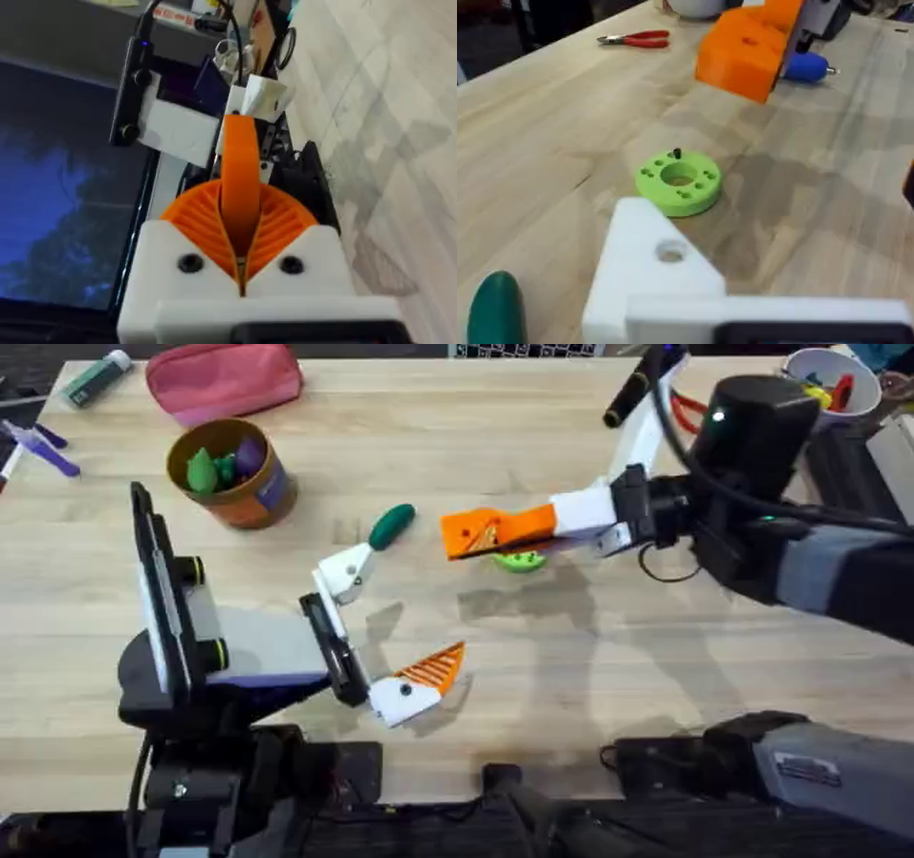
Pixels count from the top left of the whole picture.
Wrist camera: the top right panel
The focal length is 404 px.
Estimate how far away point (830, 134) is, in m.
0.520
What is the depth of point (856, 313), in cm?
10.3
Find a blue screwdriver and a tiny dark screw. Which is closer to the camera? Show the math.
Blue screwdriver: pixel (807, 67), depth ≈ 61.1 cm
Tiny dark screw: pixel (677, 154), depth ≈ 43.7 cm
Depths: 43.7 < 61.1
Answer: tiny dark screw
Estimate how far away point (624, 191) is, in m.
0.426
